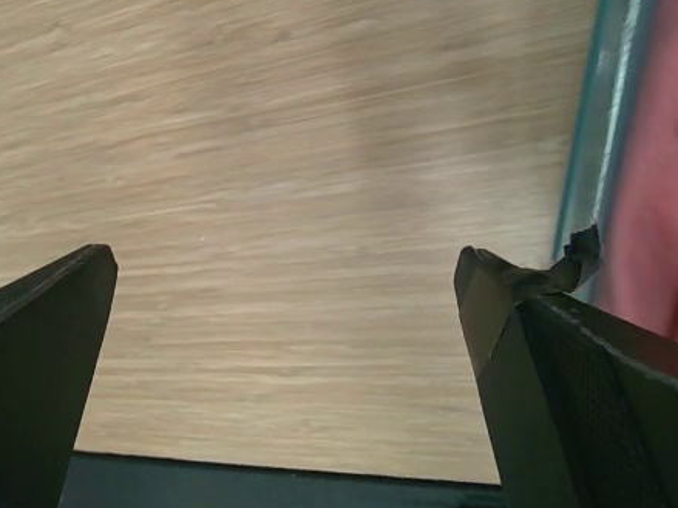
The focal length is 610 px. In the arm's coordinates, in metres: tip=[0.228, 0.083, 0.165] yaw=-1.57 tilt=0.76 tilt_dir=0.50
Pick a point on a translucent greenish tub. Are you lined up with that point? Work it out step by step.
Translucent greenish tub: pixel (612, 36)
Going straight down, the gripper lands at: (420, 162)
Error right in the image ≈ 0.071 m
Error up in the image ≈ 0.056 m
Image right, in the arm's axes = (cos(yaw), sin(yaw)) = (cos(-1.57), sin(-1.57)) = (0.001, -1.000)
Image up, in the arm's axes = (-sin(yaw), cos(yaw)) = (1.000, 0.001)
Move = error right × image right + error up × image up = 0.071 × (0.001, -1.000) + 0.056 × (1.000, 0.001) = (0.056, -0.071) m
New position = tip + move = (0.228, 0.083) + (0.056, -0.071) = (0.284, 0.012) m
Distance to move = √(0.056² + (-0.071)²) = 0.090 m
Lined up (within 0.02 m)? 0.090 ≥ 0.02, so no
